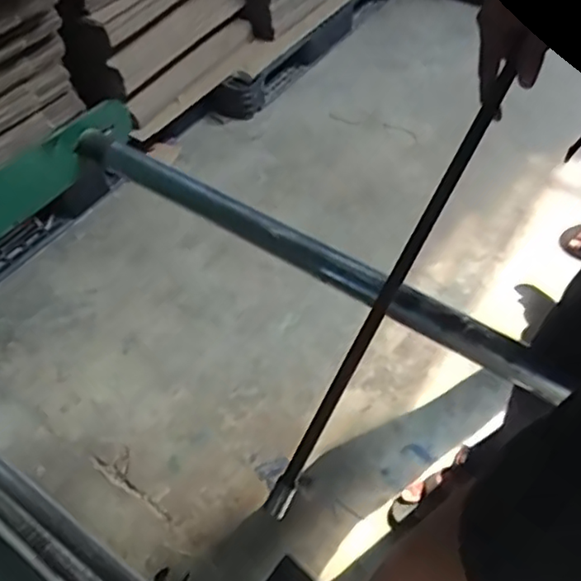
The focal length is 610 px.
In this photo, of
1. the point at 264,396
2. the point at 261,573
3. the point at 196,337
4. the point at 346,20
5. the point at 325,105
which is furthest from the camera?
the point at 346,20

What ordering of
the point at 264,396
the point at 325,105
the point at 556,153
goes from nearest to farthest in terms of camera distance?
the point at 264,396 < the point at 556,153 < the point at 325,105

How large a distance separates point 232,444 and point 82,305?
1.899ft

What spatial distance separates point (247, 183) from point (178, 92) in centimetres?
41.0

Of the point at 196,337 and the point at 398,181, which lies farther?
the point at 398,181

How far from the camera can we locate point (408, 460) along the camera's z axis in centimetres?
136.4

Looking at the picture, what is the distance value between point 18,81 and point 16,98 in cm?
4.9

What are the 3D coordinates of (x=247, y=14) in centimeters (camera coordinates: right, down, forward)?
(-16.3, -105.7, 233.4)

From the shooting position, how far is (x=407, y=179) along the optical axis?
2.08 m

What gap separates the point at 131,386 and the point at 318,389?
1.556 feet

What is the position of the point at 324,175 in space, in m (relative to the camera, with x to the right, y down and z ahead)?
(0.117, -0.394, 2.084)

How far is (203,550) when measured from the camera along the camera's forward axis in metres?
1.24

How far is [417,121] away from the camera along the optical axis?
2225 millimetres

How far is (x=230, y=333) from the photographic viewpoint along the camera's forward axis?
157.3cm

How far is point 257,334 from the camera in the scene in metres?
1.58

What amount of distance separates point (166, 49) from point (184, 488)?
1454 millimetres

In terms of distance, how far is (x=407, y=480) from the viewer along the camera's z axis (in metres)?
1.33

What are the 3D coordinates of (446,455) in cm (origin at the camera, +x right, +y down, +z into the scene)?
(34.4, 36.3, 134.2)

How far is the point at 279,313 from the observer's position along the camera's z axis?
5.266ft

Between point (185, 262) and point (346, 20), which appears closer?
point (185, 262)

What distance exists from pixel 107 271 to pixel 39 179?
74.0 centimetres

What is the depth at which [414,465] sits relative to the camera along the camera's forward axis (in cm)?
135.0

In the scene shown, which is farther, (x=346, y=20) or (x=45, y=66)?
(x=346, y=20)
